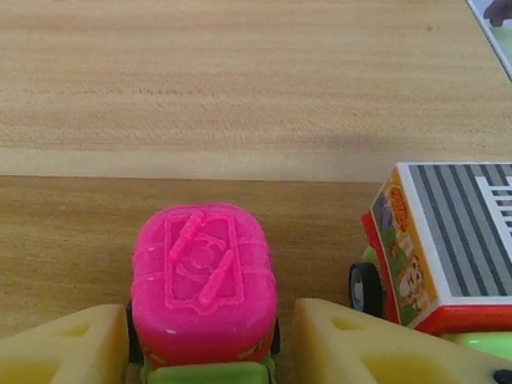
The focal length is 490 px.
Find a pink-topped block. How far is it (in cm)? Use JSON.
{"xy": [203, 276], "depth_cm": 8.3}
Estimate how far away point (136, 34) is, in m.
0.177
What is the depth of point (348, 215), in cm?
12.8
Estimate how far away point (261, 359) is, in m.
0.084
